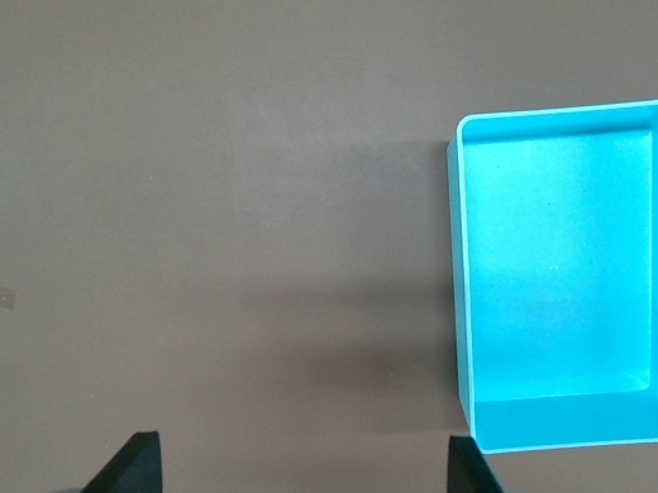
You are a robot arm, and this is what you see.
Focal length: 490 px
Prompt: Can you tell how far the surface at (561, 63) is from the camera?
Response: about 20.7 inches

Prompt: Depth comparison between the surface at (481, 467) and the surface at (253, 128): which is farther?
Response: the surface at (253, 128)

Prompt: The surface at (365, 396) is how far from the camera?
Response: about 22.2 inches

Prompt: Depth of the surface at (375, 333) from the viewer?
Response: about 22.0 inches

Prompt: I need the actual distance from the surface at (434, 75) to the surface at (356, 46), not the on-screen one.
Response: about 3.5 inches

